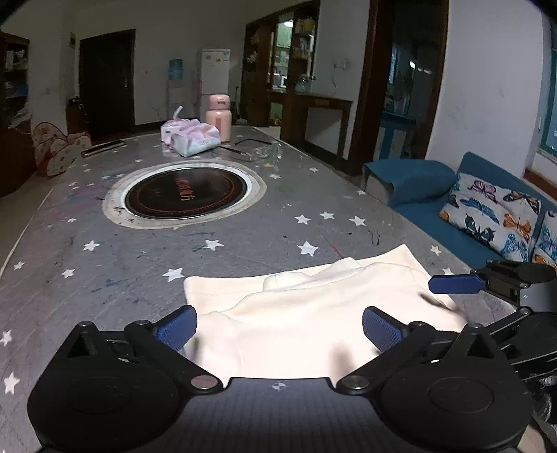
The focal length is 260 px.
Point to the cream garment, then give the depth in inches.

306,307, 9.0 in

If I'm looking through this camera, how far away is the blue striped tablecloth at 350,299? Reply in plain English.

This image doesn't seem to have a blue striped tablecloth in it.

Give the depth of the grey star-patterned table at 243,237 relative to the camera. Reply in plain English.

Seen from the camera, the grey star-patterned table at 243,237 lies at a depth of 13.6 in.

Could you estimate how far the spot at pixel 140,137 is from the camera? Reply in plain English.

From the viewpoint of this photo, the spot at pixel 140,137 is 32.0 in away.

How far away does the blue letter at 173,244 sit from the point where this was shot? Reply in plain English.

I don't see any blue letter in this image.

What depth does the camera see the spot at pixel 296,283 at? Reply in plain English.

The spot at pixel 296,283 is at a depth of 10.3 in.

